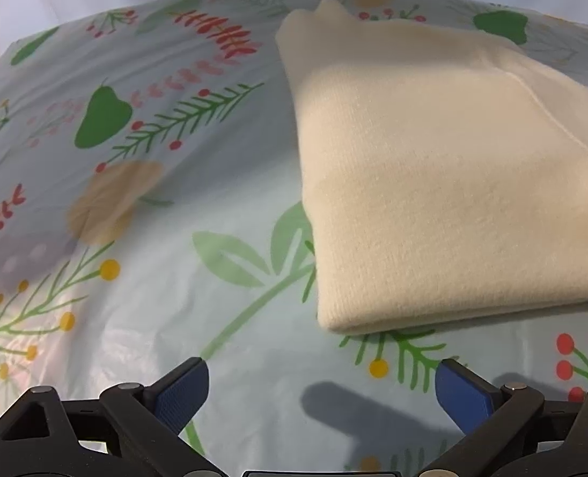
Tell me how far it is between the surface at (443, 122) and the surface at (100, 154). I need it in centimeters. Reply in plain English.
=> In the real scene, the surface at (443, 122) and the surface at (100, 154) are separated by 25.6 centimeters, point to point.
Estimate the camera's range to the surface at (100, 154). I need it in centimeters. Reply in plain English.
=> From the look of it, the surface at (100, 154) is 29.6 centimeters from the camera.
How much further from the lens than the surface at (443, 122) is the surface at (148, 186), in centimeters? Reply in plain English.
=> Subtracting the depth of the surface at (443, 122) from that of the surface at (148, 186) gives 6.0 centimeters.
Could you check if the surface at (102, 415) is closer to the camera than 7 centimeters? Write 1 for yes and 0 for no.
=> 0
Compute the depth of the surface at (513, 151) in camera coordinates. I need it in centimeters. Reply in plain English.
=> From the viewpoint of this photo, the surface at (513, 151) is 19.5 centimeters away.
I want to know how far the surface at (552, 297) is from the camera. I need it in centimeters. Reply in plain English.
=> The distance from the camera to the surface at (552, 297) is 17.2 centimeters.
Say the depth of the surface at (546, 91). I need it in centimeters. Reply in plain English.
=> The surface at (546, 91) appears at a camera distance of 22.4 centimeters.
Estimate the real-world distance between the surface at (102, 415) and the surface at (552, 297). I need it in centimeters. Reply in plain English.
=> As the crow flies, the surface at (102, 415) to the surface at (552, 297) is 20.0 centimeters.
